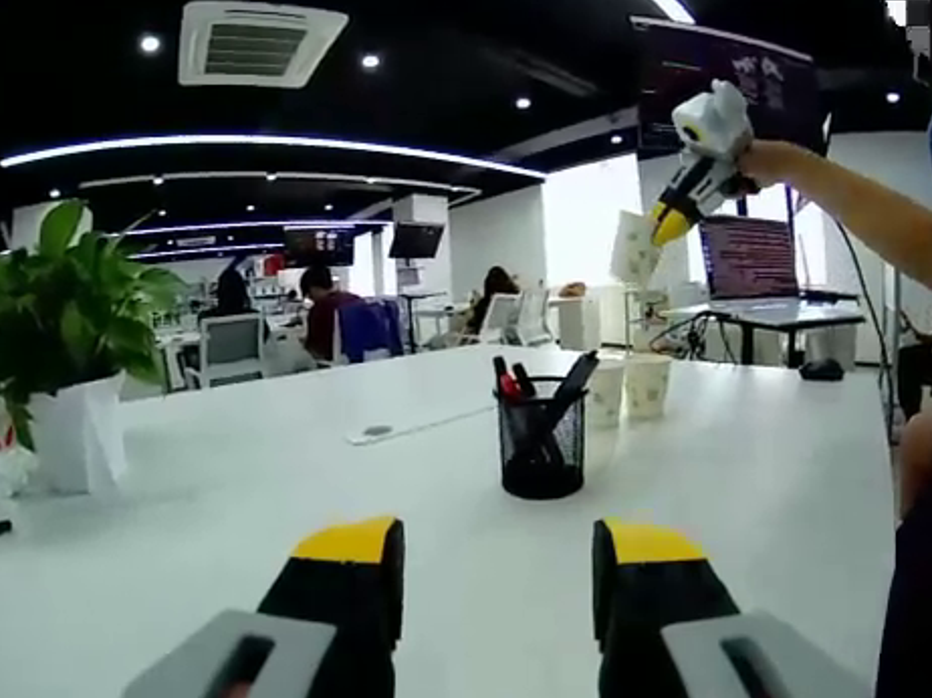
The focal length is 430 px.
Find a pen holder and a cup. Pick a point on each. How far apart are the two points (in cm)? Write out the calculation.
Pen holder: pixel (543, 460), depth ≈ 36.2 cm
Cup: pixel (646, 370), depth ≈ 53.8 cm
Gap in the image plane ≈ 17.4 cm
Depth gap = 53.8 - 36.2 = 17.6 cm
Straight-line distance = √(gap in the image plane² + depth gap²) = √(17.4² + 17.6²) = 24.7 cm
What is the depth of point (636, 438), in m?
0.493
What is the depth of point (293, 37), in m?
1.813
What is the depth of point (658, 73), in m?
0.818
